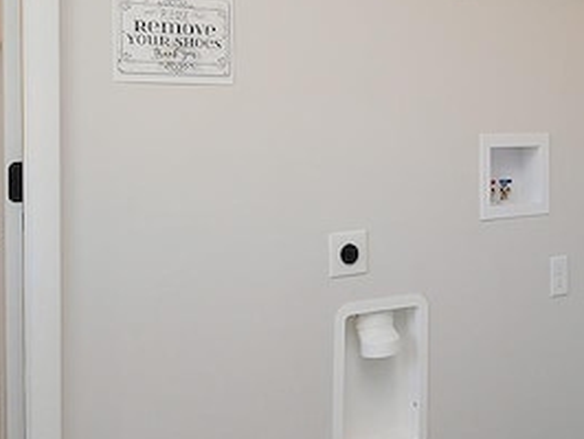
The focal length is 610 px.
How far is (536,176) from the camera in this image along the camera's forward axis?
1.99m

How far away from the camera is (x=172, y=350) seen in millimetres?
1677

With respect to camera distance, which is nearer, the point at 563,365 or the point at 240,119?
the point at 240,119

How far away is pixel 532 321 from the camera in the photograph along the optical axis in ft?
6.66

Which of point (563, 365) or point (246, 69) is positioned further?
point (563, 365)

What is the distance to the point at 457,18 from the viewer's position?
5.96 feet

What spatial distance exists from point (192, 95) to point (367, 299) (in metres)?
0.75

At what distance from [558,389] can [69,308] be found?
156 centimetres

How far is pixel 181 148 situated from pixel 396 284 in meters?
0.72

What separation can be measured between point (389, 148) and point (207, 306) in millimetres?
650

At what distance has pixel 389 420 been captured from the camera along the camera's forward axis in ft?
6.39

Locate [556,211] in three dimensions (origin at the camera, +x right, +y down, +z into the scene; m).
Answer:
(0.92, -0.02, 2.01)

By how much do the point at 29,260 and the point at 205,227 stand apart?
0.37 meters

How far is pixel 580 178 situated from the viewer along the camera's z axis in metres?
2.04

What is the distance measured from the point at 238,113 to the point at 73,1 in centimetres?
44

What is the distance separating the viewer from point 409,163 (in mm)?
1816

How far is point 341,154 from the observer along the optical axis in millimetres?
1748

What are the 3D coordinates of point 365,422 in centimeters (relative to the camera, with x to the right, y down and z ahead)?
(24, 60, 193)

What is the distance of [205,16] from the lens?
1.59 m

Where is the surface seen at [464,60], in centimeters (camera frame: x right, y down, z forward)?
(54, -51, 184)

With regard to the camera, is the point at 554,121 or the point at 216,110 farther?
the point at 554,121
